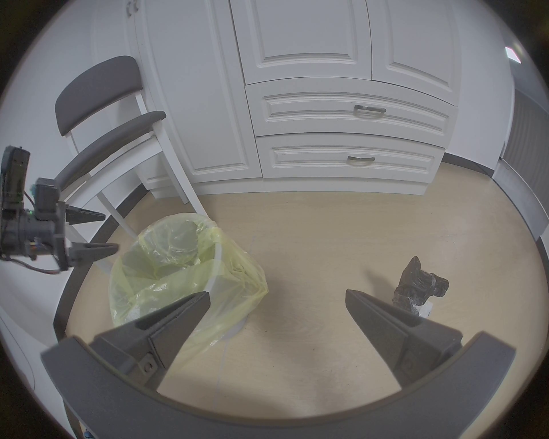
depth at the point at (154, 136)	25.4cm
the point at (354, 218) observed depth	51.4cm
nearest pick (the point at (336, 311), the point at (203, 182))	The point at (336, 311)
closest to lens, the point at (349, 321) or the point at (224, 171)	The point at (349, 321)
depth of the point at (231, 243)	22.5cm
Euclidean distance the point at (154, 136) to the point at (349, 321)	63.1cm
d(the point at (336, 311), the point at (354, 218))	33.8cm
